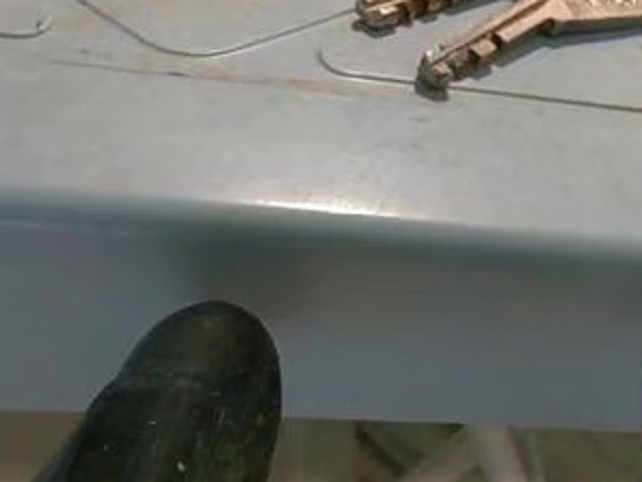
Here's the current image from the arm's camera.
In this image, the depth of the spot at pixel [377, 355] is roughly 12.1 cm.
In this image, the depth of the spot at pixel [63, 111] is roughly 11.9 cm.
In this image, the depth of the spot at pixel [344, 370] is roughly 12.3 cm.
